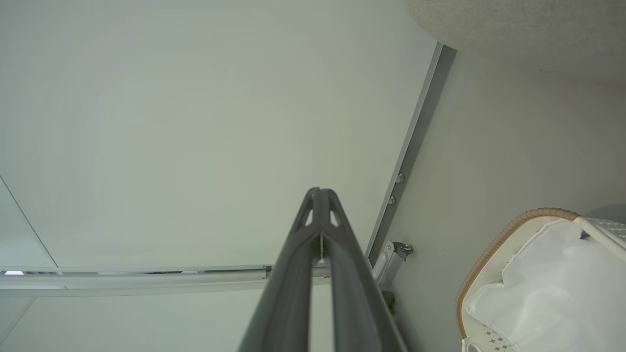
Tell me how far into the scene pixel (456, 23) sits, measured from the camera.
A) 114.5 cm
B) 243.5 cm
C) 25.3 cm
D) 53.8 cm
C
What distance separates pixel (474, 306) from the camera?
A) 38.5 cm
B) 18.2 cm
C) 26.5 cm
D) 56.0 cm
A
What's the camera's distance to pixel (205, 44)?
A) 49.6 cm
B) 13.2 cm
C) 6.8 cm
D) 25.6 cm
A
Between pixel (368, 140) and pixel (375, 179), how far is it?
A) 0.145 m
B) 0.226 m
A
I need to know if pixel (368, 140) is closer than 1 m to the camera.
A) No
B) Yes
B
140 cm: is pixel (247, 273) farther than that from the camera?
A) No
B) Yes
A
